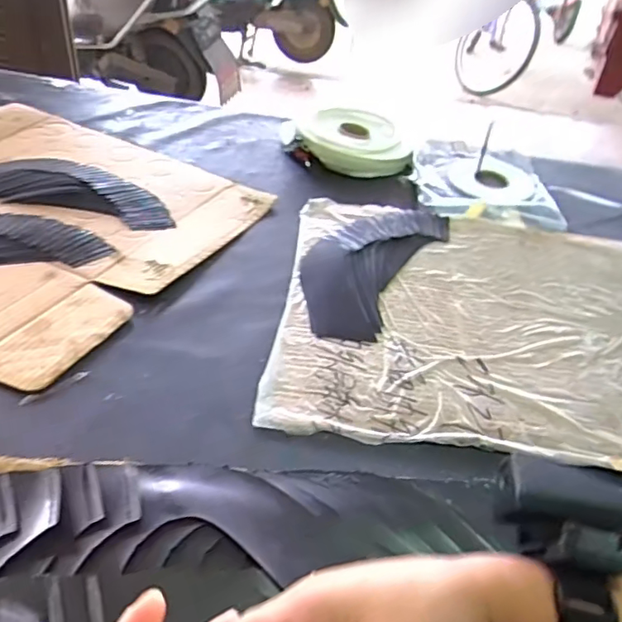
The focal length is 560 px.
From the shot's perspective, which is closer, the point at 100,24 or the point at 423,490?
the point at 423,490

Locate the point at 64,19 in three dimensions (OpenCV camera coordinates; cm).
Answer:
(-81.5, -96.2, 185.7)

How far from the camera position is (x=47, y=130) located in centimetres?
81.5

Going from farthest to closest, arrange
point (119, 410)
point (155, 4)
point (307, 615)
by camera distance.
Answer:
point (155, 4), point (119, 410), point (307, 615)

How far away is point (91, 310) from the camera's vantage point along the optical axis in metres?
0.531

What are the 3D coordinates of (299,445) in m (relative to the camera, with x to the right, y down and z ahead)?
(-0.009, 0.106, 0.442)

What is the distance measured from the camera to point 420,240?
2.132 ft

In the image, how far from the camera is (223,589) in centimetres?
33.2

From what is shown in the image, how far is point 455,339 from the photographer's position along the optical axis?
21.68 inches

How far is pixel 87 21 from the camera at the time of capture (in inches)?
91.47

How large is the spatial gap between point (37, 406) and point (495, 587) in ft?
1.205

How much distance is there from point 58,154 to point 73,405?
457mm

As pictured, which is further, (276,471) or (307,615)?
(276,471)

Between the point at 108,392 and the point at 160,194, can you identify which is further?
the point at 160,194

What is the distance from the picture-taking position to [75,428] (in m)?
0.431

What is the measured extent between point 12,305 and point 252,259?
242mm

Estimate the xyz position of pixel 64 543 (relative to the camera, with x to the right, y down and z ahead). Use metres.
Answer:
(-0.154, 0.145, 0.351)

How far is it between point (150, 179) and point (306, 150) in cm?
21.9

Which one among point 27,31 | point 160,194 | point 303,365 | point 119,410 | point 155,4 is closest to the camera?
point 119,410

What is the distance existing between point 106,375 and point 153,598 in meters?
0.284

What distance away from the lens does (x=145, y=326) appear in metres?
0.529

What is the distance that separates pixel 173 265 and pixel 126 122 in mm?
395

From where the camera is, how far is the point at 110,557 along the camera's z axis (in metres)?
0.344
